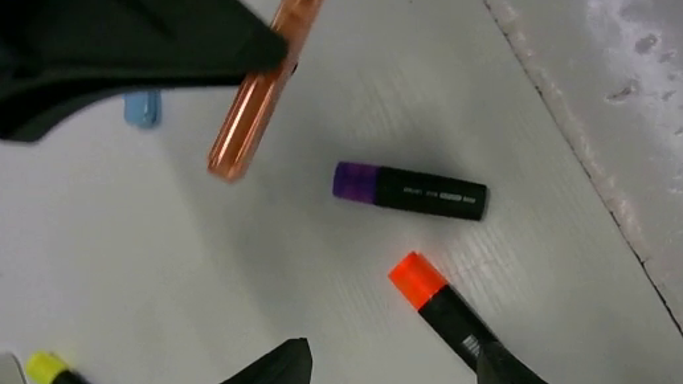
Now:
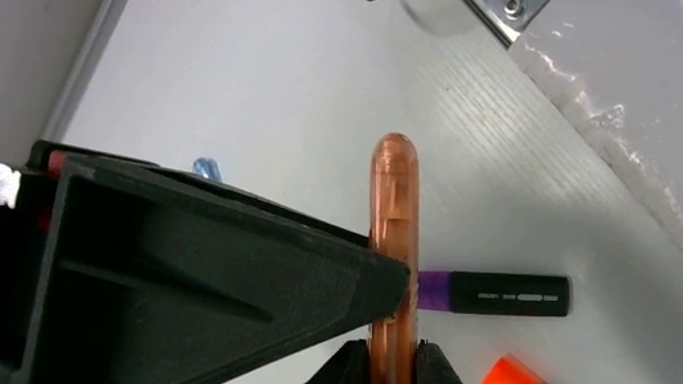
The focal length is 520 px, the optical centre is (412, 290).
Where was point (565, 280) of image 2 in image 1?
[485, 188]
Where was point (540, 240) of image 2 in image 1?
[468, 150]
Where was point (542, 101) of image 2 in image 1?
[493, 28]
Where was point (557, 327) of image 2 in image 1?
[469, 229]
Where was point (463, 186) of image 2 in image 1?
[408, 91]
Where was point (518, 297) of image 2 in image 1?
[439, 195]
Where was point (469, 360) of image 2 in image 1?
[382, 253]
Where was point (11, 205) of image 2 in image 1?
moved
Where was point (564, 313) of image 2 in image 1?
[478, 217]
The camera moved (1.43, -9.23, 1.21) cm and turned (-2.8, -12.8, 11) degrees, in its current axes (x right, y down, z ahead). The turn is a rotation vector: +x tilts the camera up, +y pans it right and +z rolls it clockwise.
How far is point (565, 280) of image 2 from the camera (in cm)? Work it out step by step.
Same point in image 1: (485, 188)
Lens distortion: small
With the camera's turn undone = (485, 188) rotated by (2.8, 12.8, -11) degrees = (585, 130)
Shift in y = 130 − 280 = -150 px
Pixels from centre = 130 − 290 = -160 px
Depth = (focal length × move down − pixels from centre × move ahead) ÷ shift = (520 × (-9.23) − (-160) × 1.21) ÷ (-150) = (-4799.6 − (-193.6)) ÷ (-150) = -4606 ÷ (-150) = 30.7 cm
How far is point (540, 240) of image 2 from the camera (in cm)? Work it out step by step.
Same point in image 1: (468, 150)
Lens distortion: small
With the camera's turn undone = (468, 150) rotated by (2.8, 12.8, -11) degrees = (559, 95)
Shift in y = 95 − 240 = -145 px
Pixels from centre = 95 − 290 = -195 px
Depth = (focal length × move down − pixels from centre × move ahead) ÷ shift = (520 × (-9.23) − (-195) × 1.21) ÷ (-145) = (-4799.6 − (-235.95)) ÷ (-145) = -4563.65 ÷ (-145) = 31.5 cm
